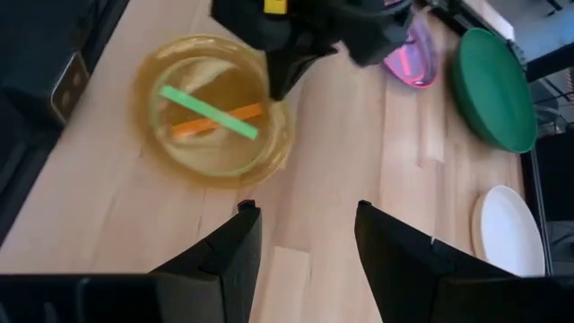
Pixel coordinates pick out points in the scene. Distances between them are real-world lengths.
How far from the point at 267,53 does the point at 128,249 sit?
8.35 inches

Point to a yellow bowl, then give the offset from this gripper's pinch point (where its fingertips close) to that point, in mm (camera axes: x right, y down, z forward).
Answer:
[272, 101], offset (-24, -88, 217)

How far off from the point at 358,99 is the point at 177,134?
0.813 feet

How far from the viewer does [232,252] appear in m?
0.067

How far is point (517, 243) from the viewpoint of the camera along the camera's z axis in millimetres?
508

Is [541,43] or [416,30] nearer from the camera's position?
[416,30]

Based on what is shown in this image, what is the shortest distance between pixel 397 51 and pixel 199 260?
49.5 centimetres

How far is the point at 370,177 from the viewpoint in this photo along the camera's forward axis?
376 mm

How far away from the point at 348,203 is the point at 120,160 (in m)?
0.243

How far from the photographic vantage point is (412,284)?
70 mm

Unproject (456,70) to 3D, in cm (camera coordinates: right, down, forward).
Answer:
(30.3, -16.5, 50.7)

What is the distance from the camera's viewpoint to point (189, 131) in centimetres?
27.3

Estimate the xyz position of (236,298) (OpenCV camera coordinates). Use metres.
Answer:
(-0.011, 0.032, 0.069)

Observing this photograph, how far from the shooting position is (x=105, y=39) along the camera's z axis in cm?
25.6

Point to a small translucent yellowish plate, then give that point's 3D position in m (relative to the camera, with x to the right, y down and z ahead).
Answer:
(208, 154), at (-0.072, -0.009, 0.277)

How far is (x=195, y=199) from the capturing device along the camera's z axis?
262 millimetres

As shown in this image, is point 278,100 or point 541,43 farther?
point 541,43

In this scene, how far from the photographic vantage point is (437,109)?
49.0 centimetres
